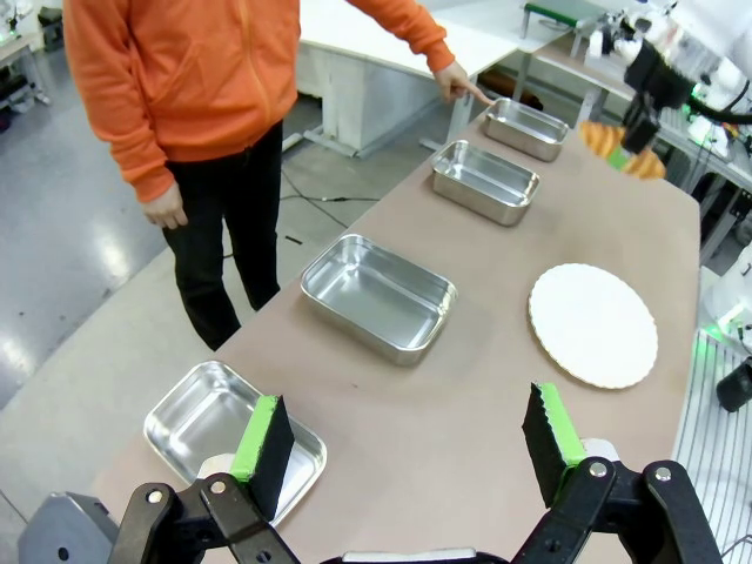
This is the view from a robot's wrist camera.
Q1. How long is it, the tray seen at column 393, row 304? In metres, please.
A1. 0.185

Q2. How far from the camera would you say the container seen at column 508, row 114 is? In metres, please.
A2. 0.932

